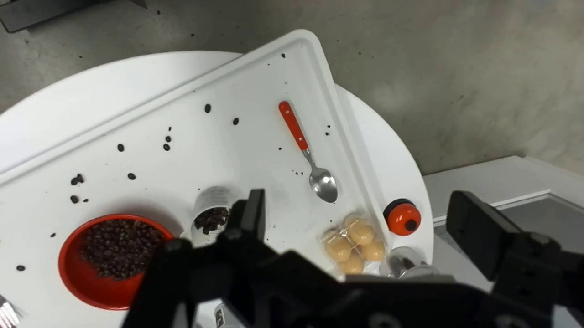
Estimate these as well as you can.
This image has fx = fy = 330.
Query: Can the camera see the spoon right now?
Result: Yep
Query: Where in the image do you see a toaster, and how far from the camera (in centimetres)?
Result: Not in the image
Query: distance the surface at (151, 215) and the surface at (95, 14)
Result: 98.4 centimeters
